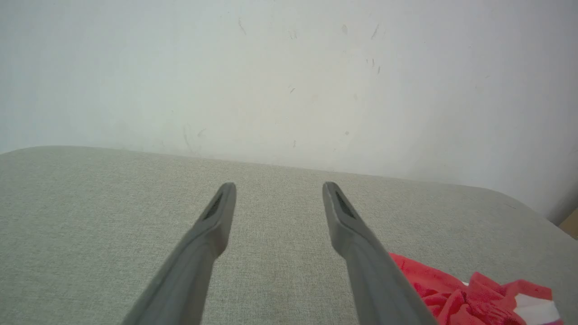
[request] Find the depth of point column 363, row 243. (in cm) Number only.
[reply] 7.1
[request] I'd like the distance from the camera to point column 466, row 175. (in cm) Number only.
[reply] 64.8
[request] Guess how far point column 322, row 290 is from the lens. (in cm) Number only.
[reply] 20.5
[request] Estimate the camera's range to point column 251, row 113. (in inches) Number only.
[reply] 20.3
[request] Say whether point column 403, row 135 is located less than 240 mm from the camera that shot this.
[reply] no
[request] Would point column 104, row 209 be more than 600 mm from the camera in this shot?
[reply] no
